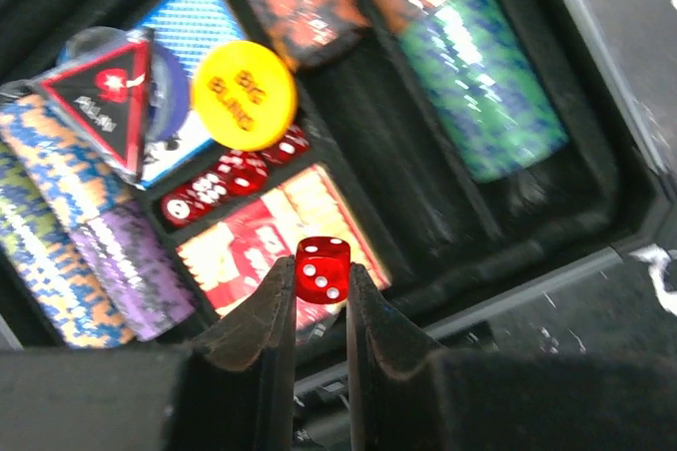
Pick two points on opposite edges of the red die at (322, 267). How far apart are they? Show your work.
Physical size ≈ 2.2 cm
Edge pixels: (321, 304), (323, 237)
Size in pixels = √((323 - 321)² + (304 - 237)²) = 67 px
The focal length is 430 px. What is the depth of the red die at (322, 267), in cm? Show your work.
Distance from the camera = focal length × physical size / size in pixels = 430 × 2.2 / 67 = 14.1 cm
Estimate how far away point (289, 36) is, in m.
0.175
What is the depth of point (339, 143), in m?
0.203
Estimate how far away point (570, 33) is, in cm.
15.2
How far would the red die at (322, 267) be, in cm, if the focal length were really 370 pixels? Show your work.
Distance from the camera = focal length × physical size / size in pixels = 370 × 2.2 / 67 = 12.1 cm
